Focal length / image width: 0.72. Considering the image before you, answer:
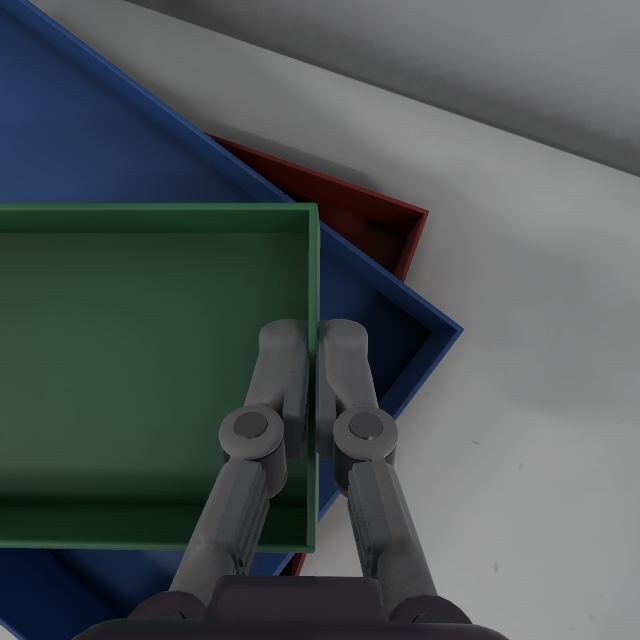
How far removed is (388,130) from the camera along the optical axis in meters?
0.240

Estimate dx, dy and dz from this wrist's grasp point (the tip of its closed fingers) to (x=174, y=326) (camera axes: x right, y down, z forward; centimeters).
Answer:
(-4.2, -1.0, 2.1)

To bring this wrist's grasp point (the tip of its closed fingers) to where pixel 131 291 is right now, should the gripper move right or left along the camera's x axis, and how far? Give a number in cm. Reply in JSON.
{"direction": "left", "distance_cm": 5.5}

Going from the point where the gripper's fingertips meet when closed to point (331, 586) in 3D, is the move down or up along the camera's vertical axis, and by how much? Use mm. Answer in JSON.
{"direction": "down", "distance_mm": 22}

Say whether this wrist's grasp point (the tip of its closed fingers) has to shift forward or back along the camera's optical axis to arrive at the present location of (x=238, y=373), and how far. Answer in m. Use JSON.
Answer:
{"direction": "forward", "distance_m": 0.020}

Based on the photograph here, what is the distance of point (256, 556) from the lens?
190 mm

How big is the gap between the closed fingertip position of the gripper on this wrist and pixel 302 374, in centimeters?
1.3

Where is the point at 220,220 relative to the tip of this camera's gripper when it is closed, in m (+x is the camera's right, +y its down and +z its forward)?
(-0.025, -0.039, 0.007)

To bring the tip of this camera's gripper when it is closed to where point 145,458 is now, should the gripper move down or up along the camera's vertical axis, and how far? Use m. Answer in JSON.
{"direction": "down", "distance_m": 0.029}

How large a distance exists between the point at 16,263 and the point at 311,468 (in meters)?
0.109

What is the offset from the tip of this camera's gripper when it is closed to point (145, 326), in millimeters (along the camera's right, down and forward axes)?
(-51, -10, 21)

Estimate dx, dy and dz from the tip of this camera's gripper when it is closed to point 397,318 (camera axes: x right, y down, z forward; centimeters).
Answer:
(3.3, -1.3, 7.3)

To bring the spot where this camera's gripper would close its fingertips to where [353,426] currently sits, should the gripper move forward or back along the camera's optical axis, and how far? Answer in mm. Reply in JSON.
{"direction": "back", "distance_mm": 28}

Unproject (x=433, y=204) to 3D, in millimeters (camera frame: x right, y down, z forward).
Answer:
(57, -58, 238)

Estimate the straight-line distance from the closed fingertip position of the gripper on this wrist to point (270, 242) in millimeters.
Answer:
44

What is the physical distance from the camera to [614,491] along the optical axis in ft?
0.753

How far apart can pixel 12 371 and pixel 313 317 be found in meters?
0.096

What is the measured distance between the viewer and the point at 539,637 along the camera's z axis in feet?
0.746

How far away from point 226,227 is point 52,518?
93 mm

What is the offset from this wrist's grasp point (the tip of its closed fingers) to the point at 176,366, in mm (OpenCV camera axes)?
(-41, 2, 21)
